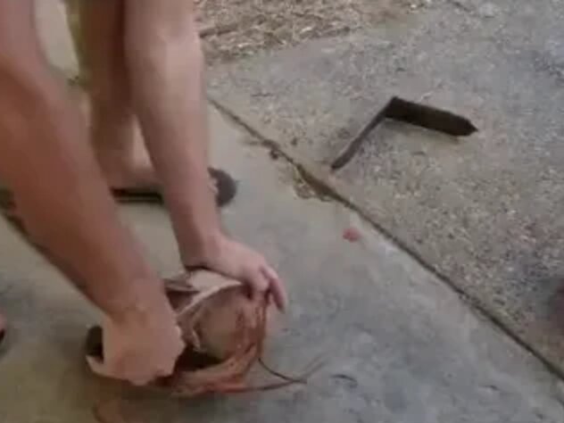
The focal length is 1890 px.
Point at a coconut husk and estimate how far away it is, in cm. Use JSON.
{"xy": [213, 336], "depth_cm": 194.8}
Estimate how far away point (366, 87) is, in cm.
231.7
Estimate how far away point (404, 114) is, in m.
2.267
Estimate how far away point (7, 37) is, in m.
1.517
